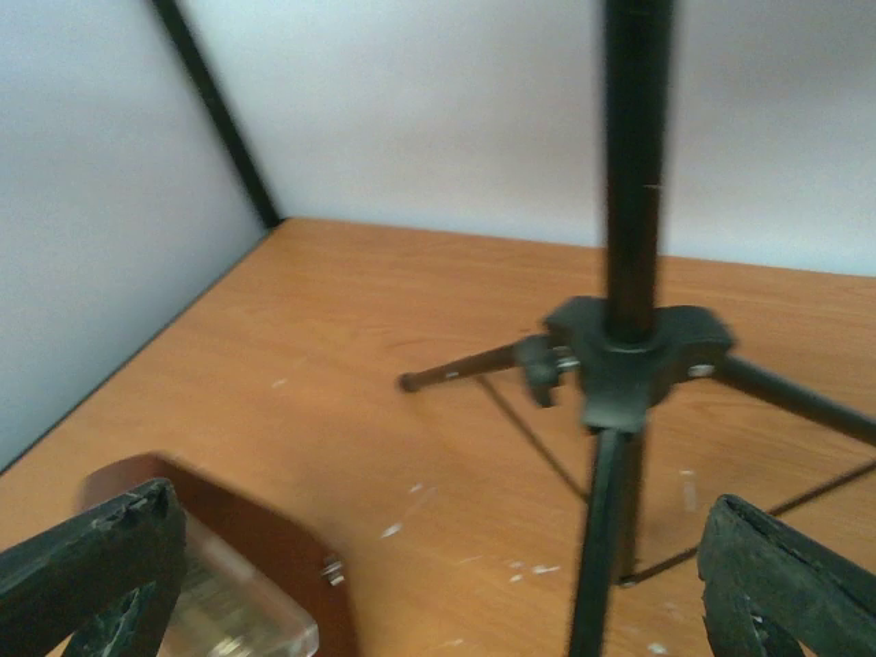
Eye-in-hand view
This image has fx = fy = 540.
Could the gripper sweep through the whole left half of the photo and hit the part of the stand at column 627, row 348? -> no
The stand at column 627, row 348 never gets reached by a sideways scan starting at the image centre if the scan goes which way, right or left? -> left
